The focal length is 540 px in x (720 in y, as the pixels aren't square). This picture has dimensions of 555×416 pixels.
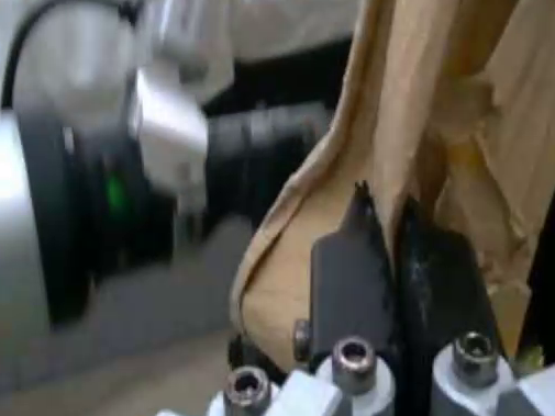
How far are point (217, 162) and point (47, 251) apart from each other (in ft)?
0.235

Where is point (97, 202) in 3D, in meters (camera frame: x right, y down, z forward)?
(-0.072, -0.002, 0.225)

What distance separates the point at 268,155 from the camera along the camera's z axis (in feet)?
0.797

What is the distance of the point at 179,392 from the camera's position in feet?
2.570

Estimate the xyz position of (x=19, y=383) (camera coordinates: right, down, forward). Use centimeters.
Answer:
(-37.8, 19.5, 82.3)

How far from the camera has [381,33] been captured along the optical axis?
0.150m

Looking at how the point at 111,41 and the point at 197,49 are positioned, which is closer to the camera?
the point at 197,49

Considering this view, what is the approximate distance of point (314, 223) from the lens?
170 millimetres

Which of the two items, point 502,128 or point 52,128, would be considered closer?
point 502,128

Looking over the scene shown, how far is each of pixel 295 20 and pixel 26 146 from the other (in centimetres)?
55.0

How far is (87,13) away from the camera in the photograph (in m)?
0.600

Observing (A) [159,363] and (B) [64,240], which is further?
(A) [159,363]

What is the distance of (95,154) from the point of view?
0.743 feet

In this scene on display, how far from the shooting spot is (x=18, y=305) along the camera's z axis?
0.216 m

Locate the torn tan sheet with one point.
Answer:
(459, 49)

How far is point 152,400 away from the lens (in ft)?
2.561

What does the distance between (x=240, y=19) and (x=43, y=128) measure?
48.3 centimetres
